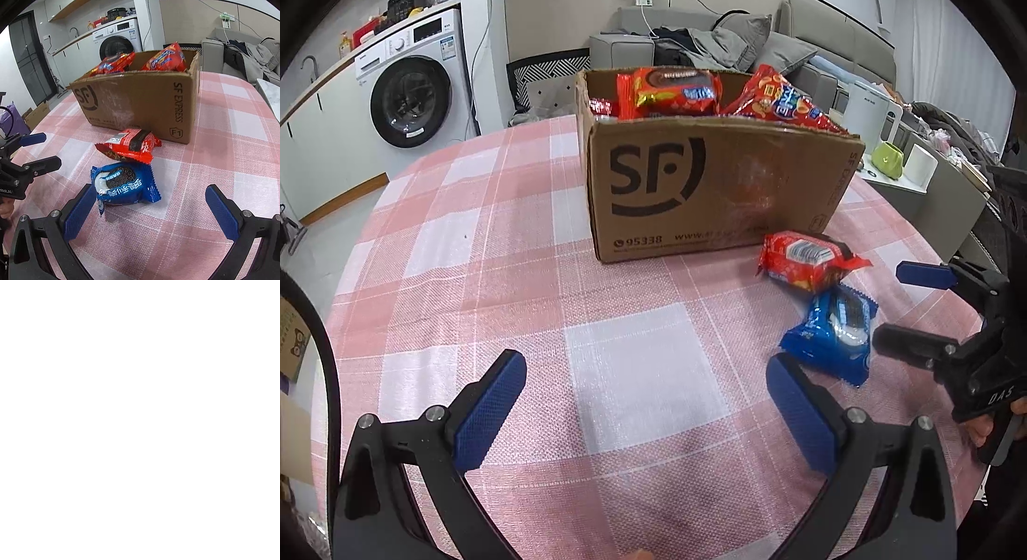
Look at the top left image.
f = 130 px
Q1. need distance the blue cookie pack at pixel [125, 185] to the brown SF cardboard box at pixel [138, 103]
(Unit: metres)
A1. 0.108 m

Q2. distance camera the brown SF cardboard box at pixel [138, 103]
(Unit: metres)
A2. 0.178 m

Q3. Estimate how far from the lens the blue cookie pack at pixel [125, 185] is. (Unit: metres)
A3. 0.135 m

